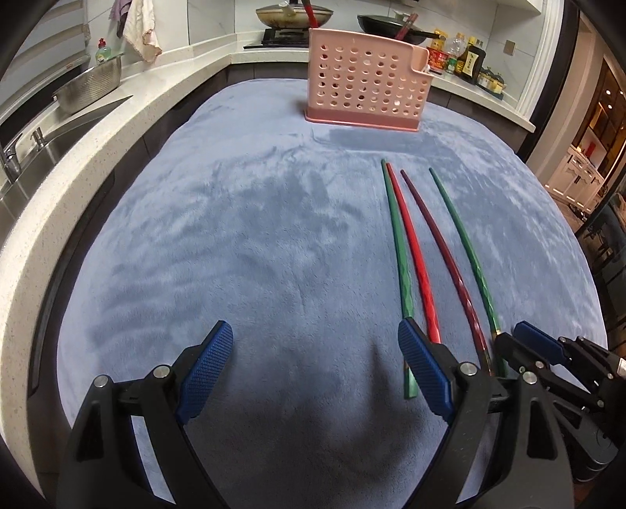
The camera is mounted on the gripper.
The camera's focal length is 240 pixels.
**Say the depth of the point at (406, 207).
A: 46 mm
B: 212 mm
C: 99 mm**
B

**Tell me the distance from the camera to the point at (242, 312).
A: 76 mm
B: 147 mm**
B

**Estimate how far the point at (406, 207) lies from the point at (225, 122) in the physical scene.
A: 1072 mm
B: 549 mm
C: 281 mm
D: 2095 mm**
C

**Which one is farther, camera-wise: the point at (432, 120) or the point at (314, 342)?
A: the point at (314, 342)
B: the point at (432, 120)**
B

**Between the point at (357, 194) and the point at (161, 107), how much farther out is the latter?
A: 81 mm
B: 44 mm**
A

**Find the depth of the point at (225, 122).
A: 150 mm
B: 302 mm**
B

